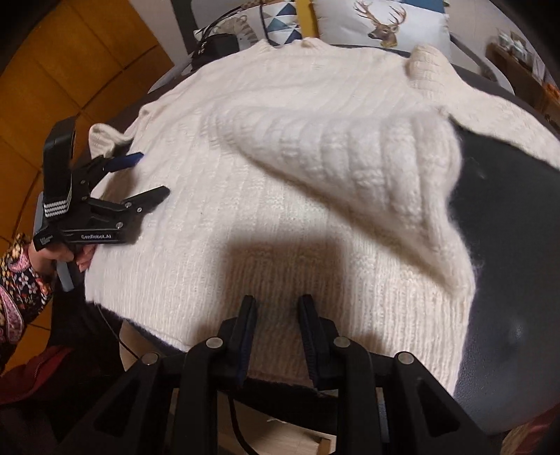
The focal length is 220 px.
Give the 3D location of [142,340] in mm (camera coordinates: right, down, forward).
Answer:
(-108, 77, 141)

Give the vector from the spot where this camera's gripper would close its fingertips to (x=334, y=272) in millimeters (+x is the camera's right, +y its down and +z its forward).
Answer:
(33, -22, -10)

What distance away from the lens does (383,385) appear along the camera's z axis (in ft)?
0.205

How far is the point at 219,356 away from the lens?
7.1 cm

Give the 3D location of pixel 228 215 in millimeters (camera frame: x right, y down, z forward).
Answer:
(-34, -22, 152)

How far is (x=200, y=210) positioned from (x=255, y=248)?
0.060m

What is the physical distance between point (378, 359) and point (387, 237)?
7.3 cm

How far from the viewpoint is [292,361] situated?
0.108 metres

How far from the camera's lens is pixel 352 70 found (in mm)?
204

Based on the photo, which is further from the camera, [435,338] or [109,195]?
[109,195]

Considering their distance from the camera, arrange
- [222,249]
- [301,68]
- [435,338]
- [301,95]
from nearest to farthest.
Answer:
[435,338], [222,249], [301,95], [301,68]

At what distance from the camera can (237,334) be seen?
0.085 metres

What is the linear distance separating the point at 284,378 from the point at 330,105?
0.770ft

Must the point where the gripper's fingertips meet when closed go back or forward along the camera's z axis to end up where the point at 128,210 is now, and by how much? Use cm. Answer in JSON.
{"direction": "forward", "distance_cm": 2.6}

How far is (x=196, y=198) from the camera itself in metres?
0.169

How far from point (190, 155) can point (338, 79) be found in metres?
0.200

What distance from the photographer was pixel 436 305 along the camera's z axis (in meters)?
0.097

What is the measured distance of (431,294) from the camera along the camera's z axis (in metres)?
0.100

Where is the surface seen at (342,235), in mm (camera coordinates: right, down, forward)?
(41, -7, 126)

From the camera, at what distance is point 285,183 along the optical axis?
15.0cm

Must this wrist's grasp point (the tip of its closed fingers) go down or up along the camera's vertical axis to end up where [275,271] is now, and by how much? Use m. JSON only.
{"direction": "up", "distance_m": 0.021}

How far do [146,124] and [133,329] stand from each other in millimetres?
338

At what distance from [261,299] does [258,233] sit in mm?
42

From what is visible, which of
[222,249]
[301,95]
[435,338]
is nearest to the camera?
[435,338]

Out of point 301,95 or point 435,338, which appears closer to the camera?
point 435,338

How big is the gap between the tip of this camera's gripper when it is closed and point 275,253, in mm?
32

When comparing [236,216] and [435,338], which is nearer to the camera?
[435,338]
